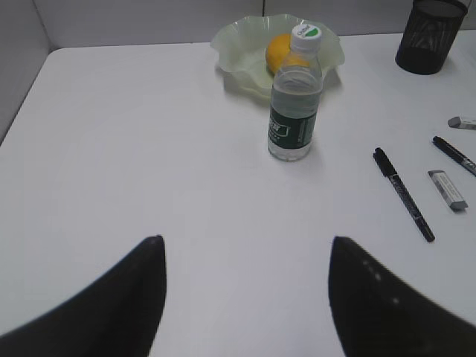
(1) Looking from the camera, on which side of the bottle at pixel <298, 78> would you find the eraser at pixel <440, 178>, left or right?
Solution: Right.
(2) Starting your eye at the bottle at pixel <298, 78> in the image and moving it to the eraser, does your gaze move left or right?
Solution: Right.
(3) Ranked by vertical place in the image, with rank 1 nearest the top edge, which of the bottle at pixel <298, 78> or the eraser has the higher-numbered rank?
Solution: The eraser.
